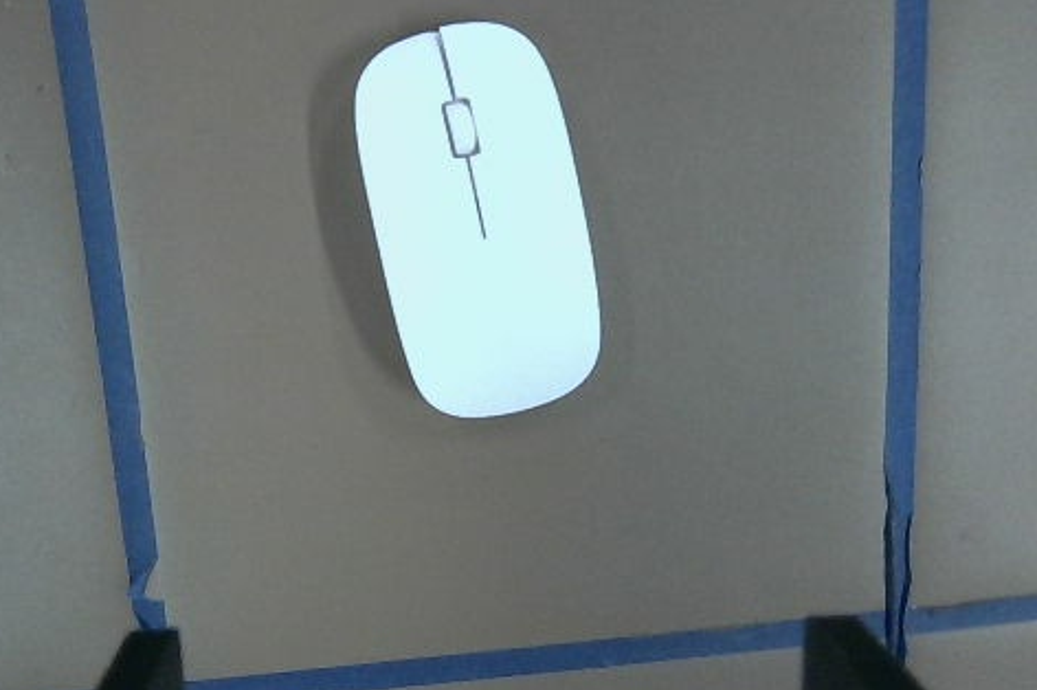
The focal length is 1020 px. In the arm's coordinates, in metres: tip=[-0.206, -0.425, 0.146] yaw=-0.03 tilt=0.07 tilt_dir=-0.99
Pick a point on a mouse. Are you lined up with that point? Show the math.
Mouse: at (466, 165)
Where the gripper would land: (435, 407)
Gap right in the image ≈ 0.010 m
Gap up in the image ≈ 0.070 m
Image right, in the arm's axes = (cos(yaw), sin(yaw)) = (cos(-0.03), sin(-0.03)) = (1.000, -0.030)
Image up, in the arm's axes = (-sin(yaw), cos(yaw)) = (0.030, 1.000)
Move = gap right * image right + gap up * image up = 0.010 * (1.000, -0.030) + 0.070 * (0.030, 1.000) = (0.012, 0.070) m
Target = tip + move = (-0.206, -0.425) + (0.012, 0.070) = (-0.194, -0.355) m
Distance to move = sqrt(0.012^2 + 0.070^2) = 0.071 m
Lined up (within 0.02 m)? 0.071 >= 0.02, so no
